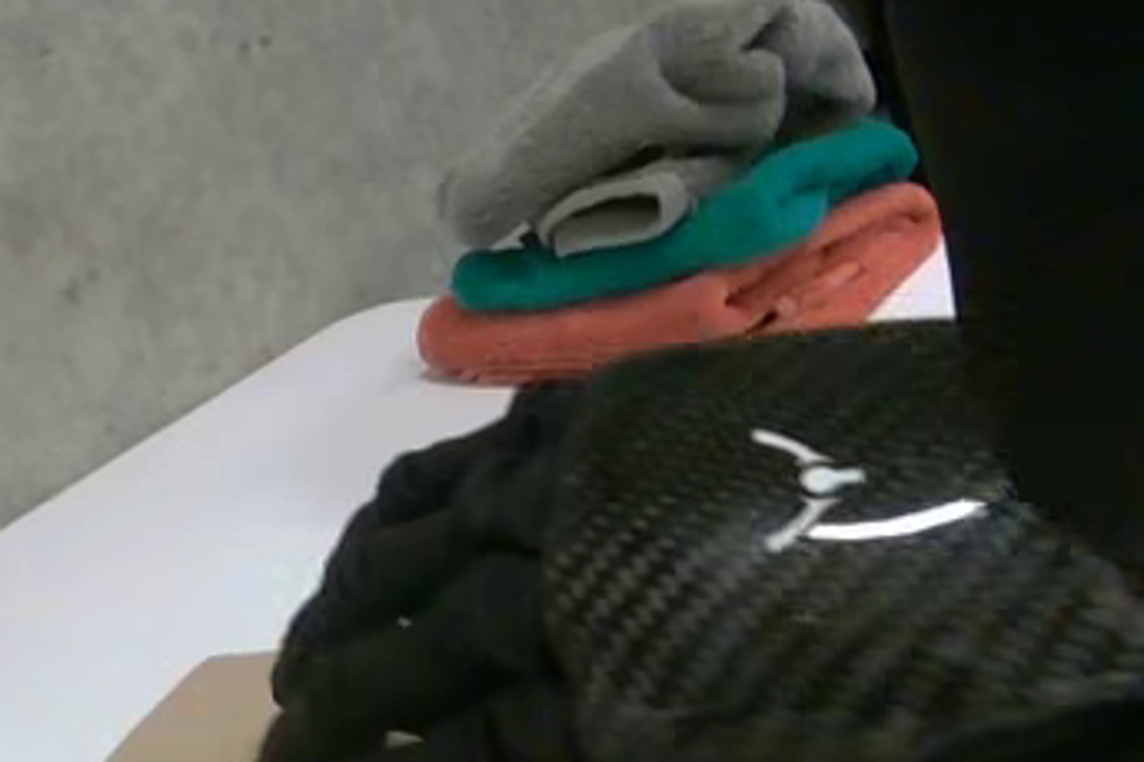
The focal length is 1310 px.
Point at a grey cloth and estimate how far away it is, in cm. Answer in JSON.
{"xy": [723, 74], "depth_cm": 57.3}
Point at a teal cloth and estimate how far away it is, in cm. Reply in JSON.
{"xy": [773, 207], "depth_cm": 58.1}
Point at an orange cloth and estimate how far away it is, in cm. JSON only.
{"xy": [833, 277], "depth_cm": 61.8}
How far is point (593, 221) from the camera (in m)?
0.604
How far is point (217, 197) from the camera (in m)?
0.900
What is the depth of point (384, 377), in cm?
78.7
